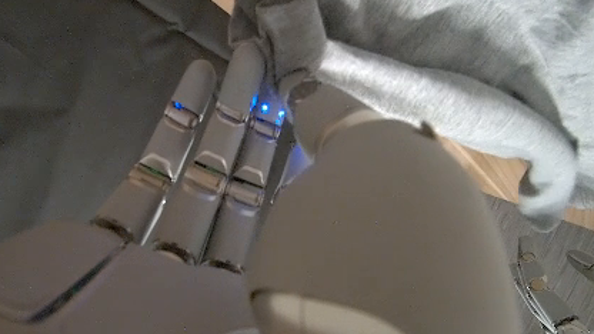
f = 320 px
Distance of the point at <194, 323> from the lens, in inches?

2.2 in

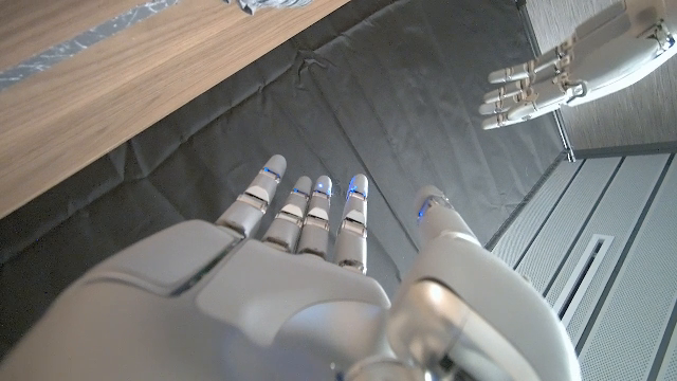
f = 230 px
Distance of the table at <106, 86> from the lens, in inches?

10.7 in

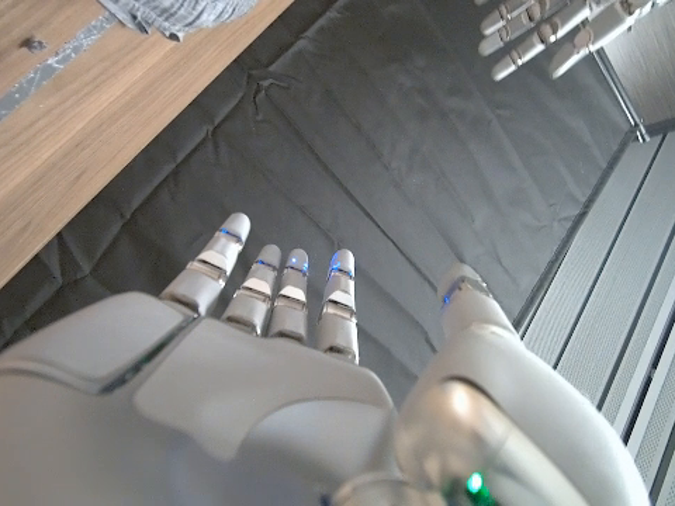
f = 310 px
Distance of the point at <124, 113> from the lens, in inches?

14.0 in

